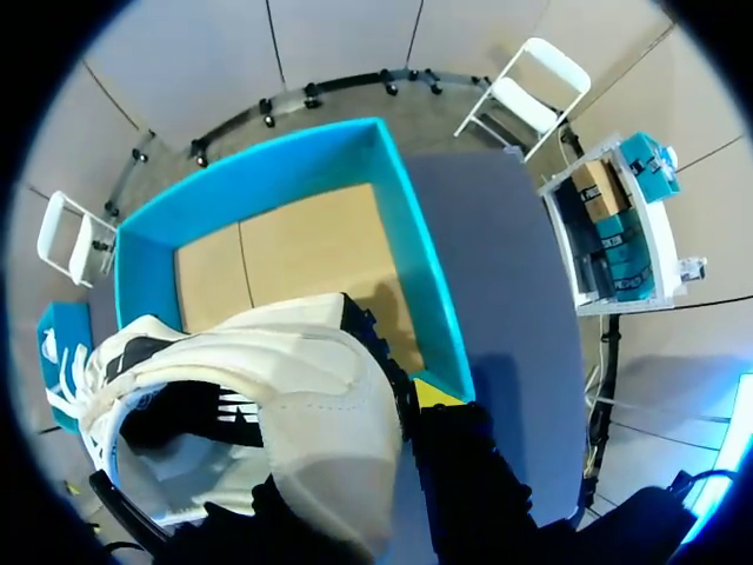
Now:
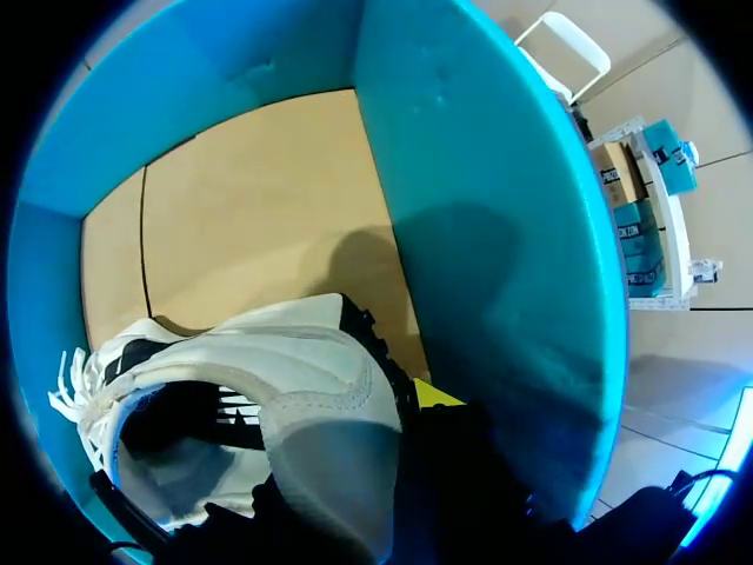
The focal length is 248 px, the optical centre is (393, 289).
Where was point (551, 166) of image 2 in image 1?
[425, 256]
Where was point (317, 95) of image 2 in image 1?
[348, 186]
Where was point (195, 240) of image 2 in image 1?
[288, 271]
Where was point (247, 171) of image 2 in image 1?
[316, 234]
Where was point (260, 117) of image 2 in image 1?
[317, 200]
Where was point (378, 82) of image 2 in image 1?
[383, 194]
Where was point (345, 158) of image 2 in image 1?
[368, 228]
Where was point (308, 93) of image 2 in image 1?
[343, 185]
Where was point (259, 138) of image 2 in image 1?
[319, 214]
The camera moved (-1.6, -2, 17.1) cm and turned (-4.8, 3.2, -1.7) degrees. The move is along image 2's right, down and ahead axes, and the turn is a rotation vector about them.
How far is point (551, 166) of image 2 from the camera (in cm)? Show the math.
Match in image 1: (425, 256)
Lens distortion: too large to triangulate
Depth by eye ≈ 3.9 cm
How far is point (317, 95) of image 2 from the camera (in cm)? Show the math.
Match in image 1: (348, 186)
Lens distortion: too large to triangulate
Depth by eye ≈ 15.5 cm
